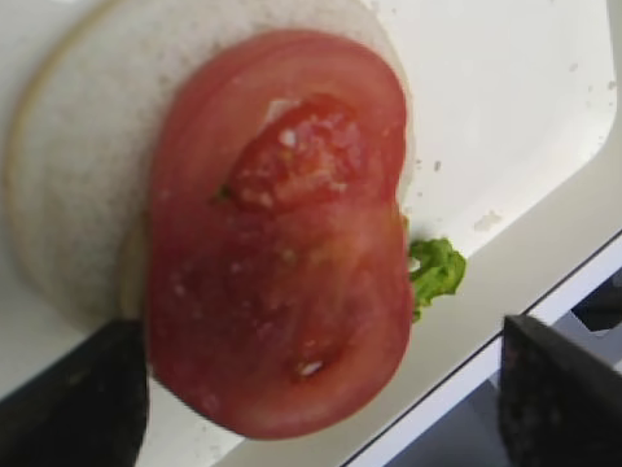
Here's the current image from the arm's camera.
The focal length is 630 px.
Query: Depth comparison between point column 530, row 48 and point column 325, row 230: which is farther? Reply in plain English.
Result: Point column 530, row 48 is the more distant one.
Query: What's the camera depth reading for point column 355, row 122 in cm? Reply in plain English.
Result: Close to 13.7 centimeters.
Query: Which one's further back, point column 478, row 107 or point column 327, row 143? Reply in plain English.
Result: Point column 478, row 107.
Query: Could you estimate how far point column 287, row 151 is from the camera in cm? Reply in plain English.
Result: Somewhere near 13.3 centimeters.
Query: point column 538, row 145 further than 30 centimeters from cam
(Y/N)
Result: N
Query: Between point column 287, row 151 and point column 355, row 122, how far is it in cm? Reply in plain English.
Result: My estimate is 1.7 centimeters.
